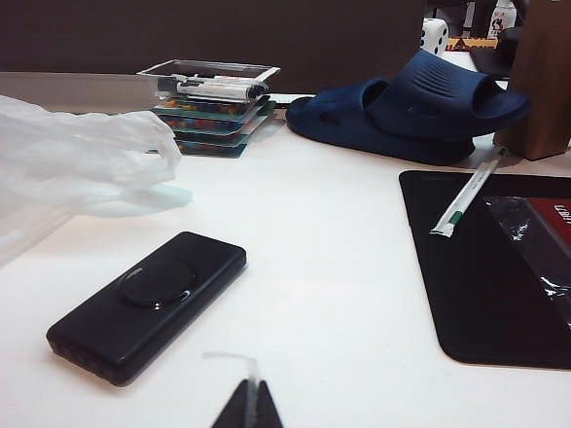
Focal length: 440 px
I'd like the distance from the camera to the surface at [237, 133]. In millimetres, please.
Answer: 596
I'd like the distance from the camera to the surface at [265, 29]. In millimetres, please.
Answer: 701
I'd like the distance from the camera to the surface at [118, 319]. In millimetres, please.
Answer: 296
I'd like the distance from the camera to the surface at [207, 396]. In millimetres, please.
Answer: 263
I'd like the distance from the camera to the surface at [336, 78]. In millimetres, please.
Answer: 725
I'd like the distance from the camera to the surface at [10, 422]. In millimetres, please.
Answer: 251
